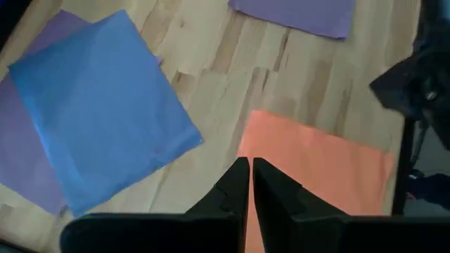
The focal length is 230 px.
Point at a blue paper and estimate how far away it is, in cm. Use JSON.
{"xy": [116, 128], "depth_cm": 38.3}
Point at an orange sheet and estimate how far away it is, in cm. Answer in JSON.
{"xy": [341, 169], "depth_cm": 37.5}
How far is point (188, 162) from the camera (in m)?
0.374
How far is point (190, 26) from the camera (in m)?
0.429
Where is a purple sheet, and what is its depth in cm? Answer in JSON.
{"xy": [320, 17], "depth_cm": 43.6}
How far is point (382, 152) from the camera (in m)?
0.382
